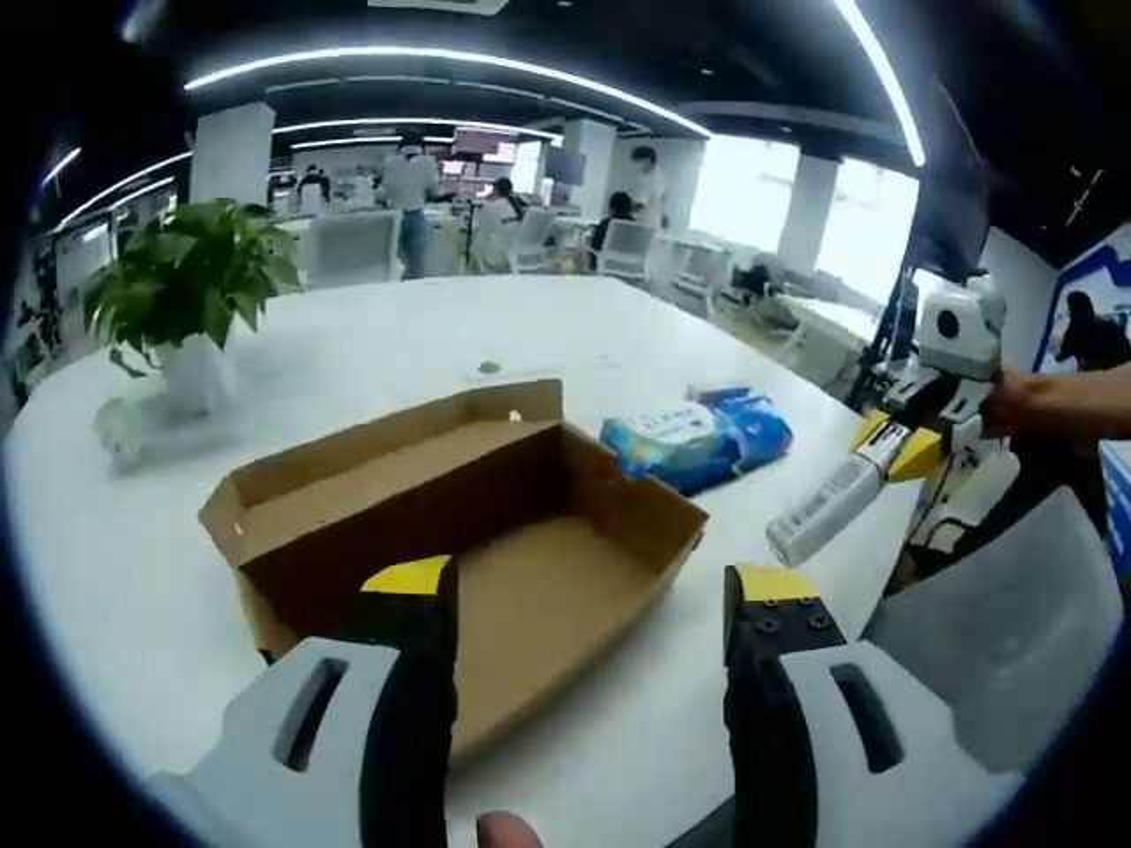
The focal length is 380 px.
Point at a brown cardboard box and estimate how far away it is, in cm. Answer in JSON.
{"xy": [568, 546], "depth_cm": 31.5}
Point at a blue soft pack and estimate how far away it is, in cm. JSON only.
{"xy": [716, 437], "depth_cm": 40.0}
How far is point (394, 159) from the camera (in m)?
2.006
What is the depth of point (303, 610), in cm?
18.1
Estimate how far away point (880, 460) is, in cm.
17.8
